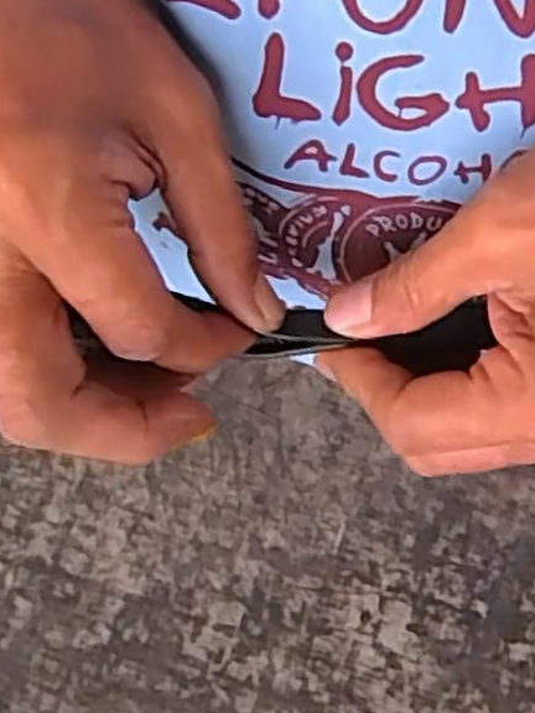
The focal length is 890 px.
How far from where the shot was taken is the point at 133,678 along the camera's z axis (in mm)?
444

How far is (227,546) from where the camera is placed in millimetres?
470

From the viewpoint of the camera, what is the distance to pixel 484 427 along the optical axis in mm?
211

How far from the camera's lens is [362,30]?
8.64 inches

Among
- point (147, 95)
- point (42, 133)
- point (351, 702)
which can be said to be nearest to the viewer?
point (42, 133)

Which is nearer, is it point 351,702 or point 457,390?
point 457,390

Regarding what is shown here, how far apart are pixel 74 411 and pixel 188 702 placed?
0.278m

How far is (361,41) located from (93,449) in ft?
0.389

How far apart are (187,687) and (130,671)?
3.0 cm

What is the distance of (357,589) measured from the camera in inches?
17.74

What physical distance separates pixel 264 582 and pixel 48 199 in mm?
309

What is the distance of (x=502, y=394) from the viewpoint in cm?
20.7

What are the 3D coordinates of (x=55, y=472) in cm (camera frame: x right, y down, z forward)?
(-11.5, 6.5, 49.8)

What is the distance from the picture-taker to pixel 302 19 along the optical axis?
223 millimetres

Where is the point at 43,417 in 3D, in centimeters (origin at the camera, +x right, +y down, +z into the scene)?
(-4.9, 1.4, 20.4)

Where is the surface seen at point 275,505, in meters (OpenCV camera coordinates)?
(0.005, 0.081, 0.476)

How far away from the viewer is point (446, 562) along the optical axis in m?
0.451

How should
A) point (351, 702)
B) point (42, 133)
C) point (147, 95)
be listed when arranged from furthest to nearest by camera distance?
point (351, 702), point (147, 95), point (42, 133)

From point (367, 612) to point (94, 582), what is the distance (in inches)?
5.62

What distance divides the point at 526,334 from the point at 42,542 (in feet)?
1.131

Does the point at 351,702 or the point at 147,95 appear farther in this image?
the point at 351,702

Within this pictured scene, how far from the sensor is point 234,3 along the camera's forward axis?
0.730 ft

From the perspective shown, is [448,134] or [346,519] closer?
[448,134]
